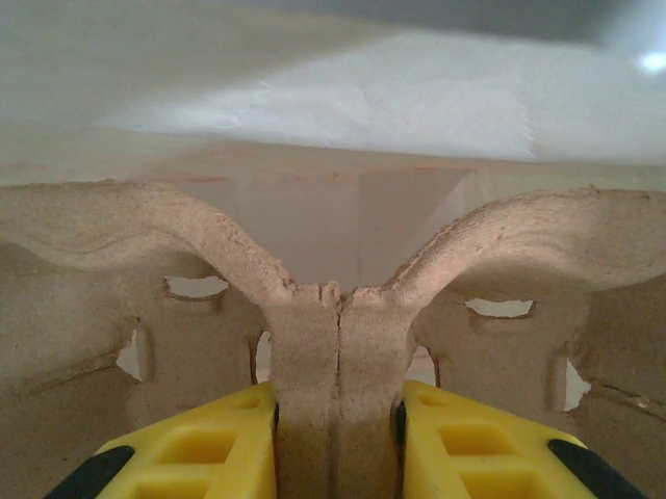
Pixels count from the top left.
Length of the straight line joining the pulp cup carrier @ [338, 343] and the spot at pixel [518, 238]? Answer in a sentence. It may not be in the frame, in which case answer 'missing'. The distance from the pulp cup carrier @ [338, 343] to the spot at pixel [518, 238] is 38 mm.
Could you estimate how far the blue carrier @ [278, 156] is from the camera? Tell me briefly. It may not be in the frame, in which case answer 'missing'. missing
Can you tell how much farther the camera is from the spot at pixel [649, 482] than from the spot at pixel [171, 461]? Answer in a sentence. Measured from the camera, the spot at pixel [649, 482] sits behind the spot at pixel [171, 461] by 44 mm.
